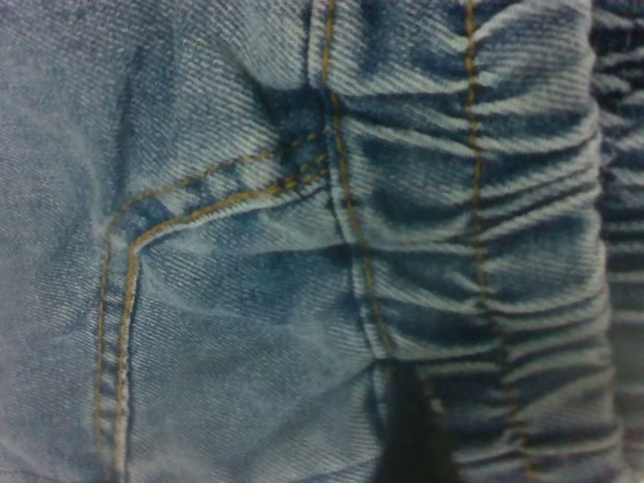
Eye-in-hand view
(1) Estimate how far from the lens pixel x=463, y=56 is.
a. 9.7 cm
b. 20.2 cm
Solution: a.
(2) Estimate how far from the lens pixel x=161, y=142 is.
a. 45.1 cm
b. 11.9 cm
c. 18.5 cm
d. 28.9 cm
Solution: b.
(3) Estimate how far from the lens the waistband @ x=483, y=253 is.
a. 5.1 cm
b. 10.7 cm
c. 22.6 cm
Solution: b.
(4) Estimate how far from the lens pixel x=323, y=158 is.
a. 11.0 cm
b. 4.5 cm
c. 7.1 cm
d. 17.1 cm
Solution: a.
(5) Estimate how far from the lens pixel x=552, y=112 is.
a. 5.1 cm
b. 2.7 cm
c. 18.2 cm
d. 9.6 cm
Solution: d.
(6) Estimate how far from the lens pixel x=219, y=285 is.
a. 12.8 cm
b. 46.8 cm
c. 89.3 cm
d. 24.5 cm
Solution: a.
